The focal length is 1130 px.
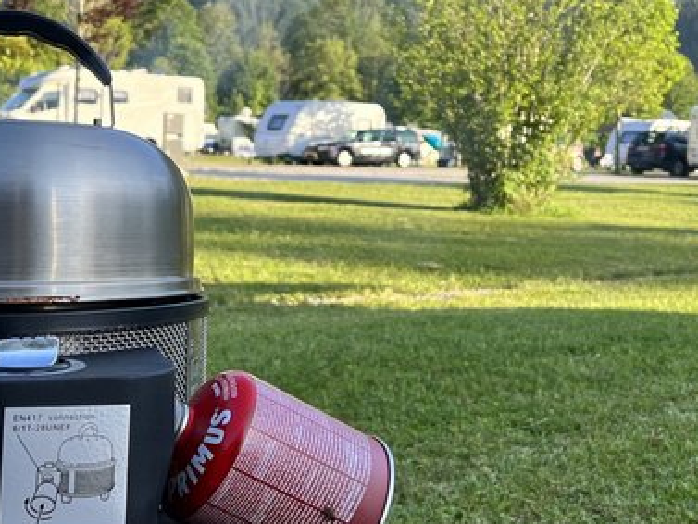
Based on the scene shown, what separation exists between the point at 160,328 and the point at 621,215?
18.5m

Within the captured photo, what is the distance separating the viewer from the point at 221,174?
2816cm

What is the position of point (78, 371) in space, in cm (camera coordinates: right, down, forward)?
(-28, 11, 117)

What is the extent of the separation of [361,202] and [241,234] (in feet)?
22.3

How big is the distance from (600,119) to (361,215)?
486cm

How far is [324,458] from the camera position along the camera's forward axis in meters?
1.32

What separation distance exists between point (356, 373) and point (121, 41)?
23547 millimetres

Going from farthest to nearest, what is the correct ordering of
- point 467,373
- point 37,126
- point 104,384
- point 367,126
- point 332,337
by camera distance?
point 367,126 → point 332,337 → point 467,373 → point 37,126 → point 104,384

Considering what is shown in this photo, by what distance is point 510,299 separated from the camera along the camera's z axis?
909cm

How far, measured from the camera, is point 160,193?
1.47 metres

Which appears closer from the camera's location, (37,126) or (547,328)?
(37,126)

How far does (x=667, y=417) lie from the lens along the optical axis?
15.3ft

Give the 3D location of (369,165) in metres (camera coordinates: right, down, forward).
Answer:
(0.78, -3.74, 43.67)

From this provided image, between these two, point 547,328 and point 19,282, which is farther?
point 547,328

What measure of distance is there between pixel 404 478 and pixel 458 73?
15172 millimetres

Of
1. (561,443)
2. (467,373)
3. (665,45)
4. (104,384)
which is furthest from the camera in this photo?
(665,45)

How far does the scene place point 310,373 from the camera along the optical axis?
18.1 ft

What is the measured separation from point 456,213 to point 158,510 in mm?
17286

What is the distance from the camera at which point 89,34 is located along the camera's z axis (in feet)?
75.2

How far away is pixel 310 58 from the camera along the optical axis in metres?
72.2

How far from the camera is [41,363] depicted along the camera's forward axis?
1.17 metres

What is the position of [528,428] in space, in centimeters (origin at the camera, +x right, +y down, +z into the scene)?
(71, 65, 452)

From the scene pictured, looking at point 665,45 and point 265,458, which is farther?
point 665,45
